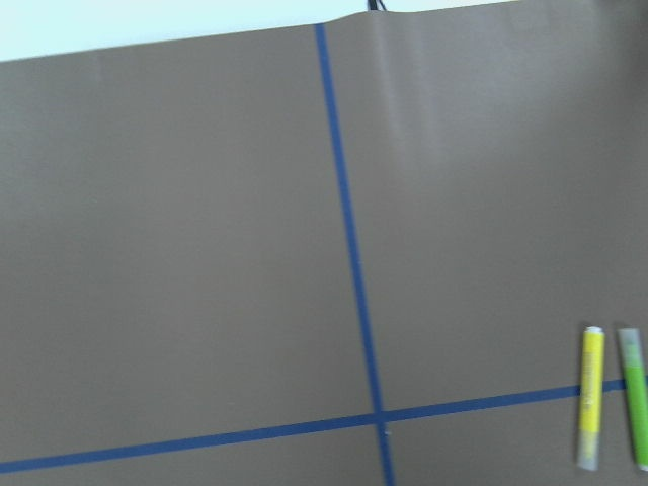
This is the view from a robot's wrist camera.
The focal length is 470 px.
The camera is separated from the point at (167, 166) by forty-seven centimetres.
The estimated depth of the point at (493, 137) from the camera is forty-eight centimetres.
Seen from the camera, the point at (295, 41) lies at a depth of forty-nine centimetres.
